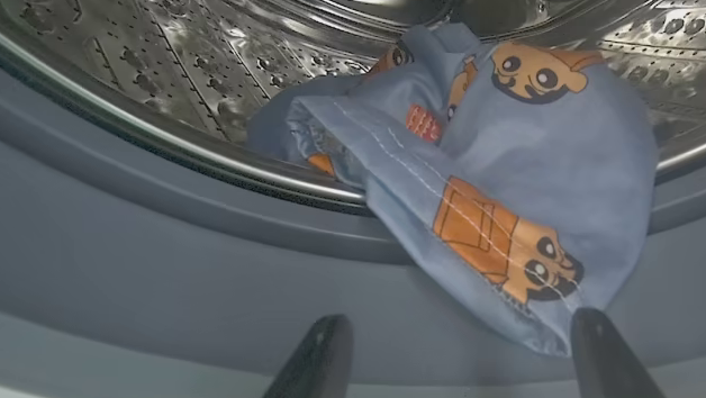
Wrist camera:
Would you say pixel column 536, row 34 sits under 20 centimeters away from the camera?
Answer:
nope
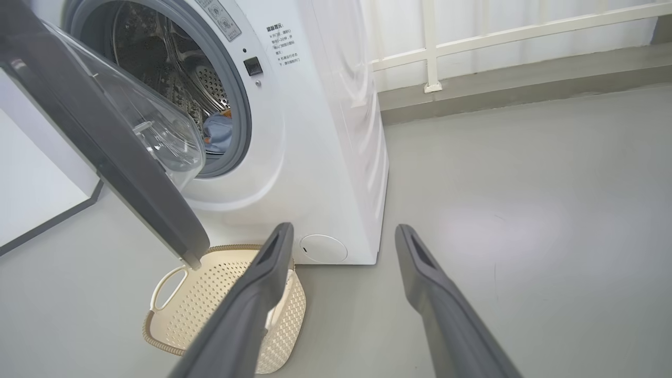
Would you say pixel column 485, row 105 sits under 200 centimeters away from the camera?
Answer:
yep
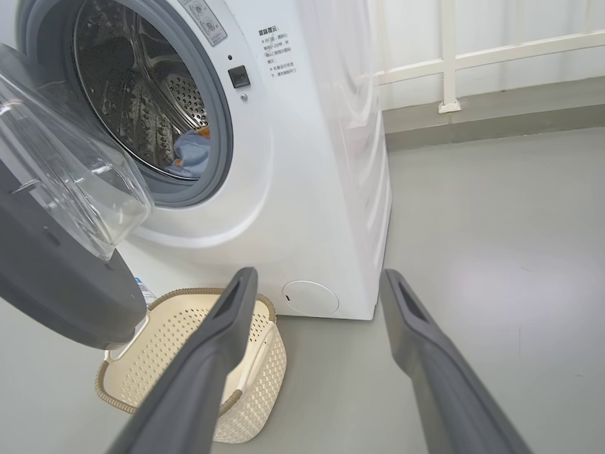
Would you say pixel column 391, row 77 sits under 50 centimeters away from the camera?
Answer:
nope
